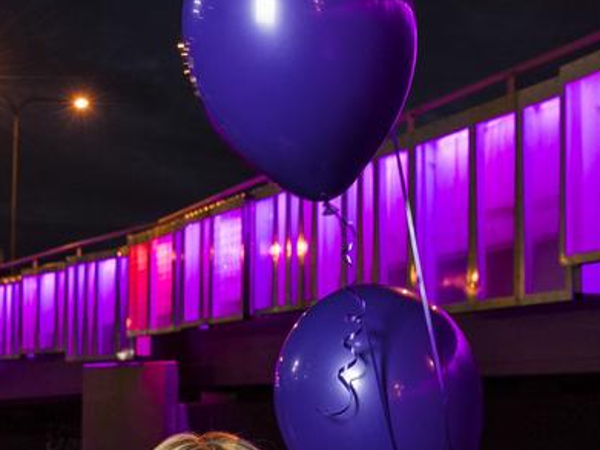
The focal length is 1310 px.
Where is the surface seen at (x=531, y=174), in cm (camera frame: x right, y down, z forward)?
(206, -45, 1145)

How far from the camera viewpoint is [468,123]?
40.8 feet

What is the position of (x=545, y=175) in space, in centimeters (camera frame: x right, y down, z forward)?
(215, -43, 1129)

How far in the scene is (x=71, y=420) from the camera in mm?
33267

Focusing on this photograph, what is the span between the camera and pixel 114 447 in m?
21.5

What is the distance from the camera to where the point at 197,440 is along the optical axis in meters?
2.36

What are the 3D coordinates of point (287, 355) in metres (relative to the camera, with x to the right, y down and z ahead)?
(-0.02, 0.29, 2.96)

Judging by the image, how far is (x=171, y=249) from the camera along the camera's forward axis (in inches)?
845

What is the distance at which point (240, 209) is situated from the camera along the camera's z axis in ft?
62.8

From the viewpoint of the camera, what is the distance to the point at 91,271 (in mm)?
28292

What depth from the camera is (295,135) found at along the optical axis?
2832mm

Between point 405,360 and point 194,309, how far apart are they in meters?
17.3

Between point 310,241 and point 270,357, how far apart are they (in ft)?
7.00

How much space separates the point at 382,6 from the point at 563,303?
27.5ft

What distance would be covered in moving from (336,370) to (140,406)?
17.8 m

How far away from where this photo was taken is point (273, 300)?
1763cm

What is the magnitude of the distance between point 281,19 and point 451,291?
10033 mm
